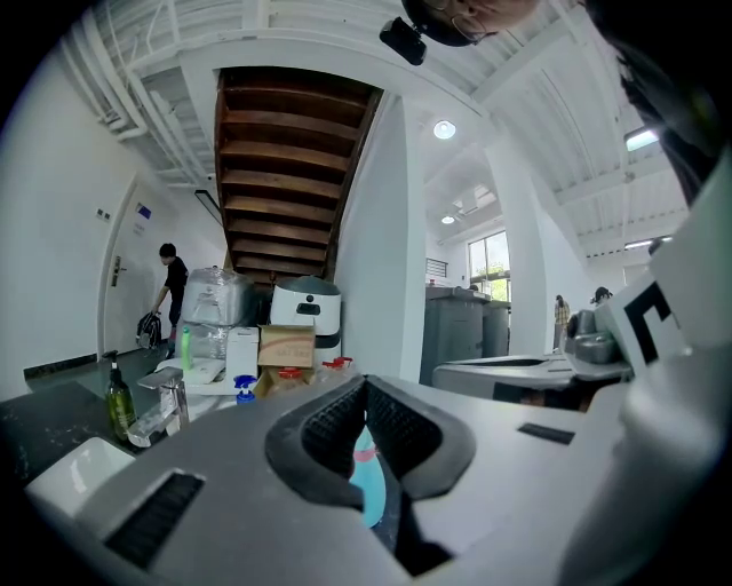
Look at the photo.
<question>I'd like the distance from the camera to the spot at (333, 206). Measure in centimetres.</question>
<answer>approx. 169.4cm</answer>
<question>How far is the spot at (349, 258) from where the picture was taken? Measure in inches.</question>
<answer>approx. 64.0in</answer>
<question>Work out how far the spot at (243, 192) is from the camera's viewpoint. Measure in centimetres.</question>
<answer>approx. 137.1cm</answer>
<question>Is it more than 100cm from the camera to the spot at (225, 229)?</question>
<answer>yes</answer>
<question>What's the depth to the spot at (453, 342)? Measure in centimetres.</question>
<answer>approx. 85.5cm</answer>
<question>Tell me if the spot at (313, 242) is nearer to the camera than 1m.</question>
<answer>no</answer>
